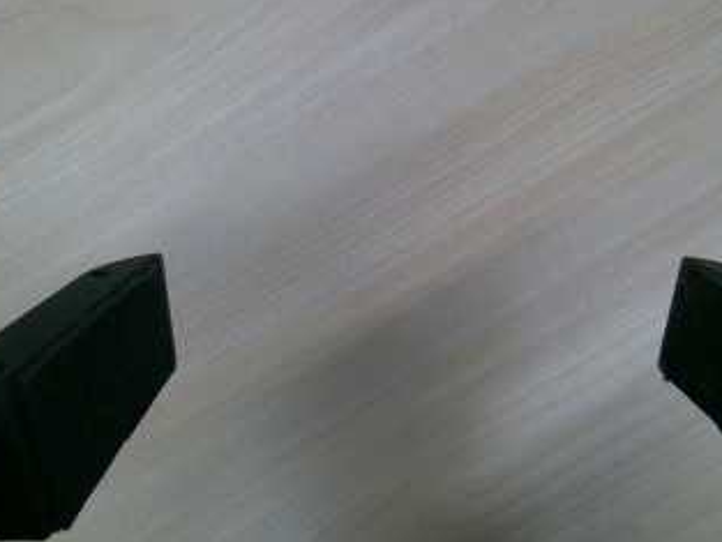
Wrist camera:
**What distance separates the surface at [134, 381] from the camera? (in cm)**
8.1 cm

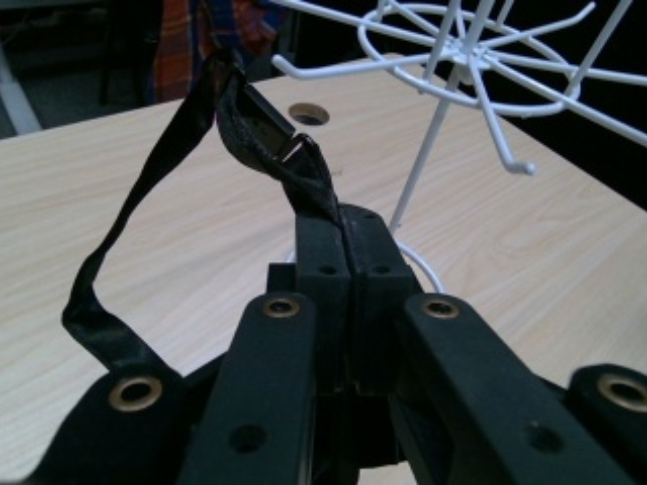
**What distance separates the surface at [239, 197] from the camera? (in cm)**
40.3 cm

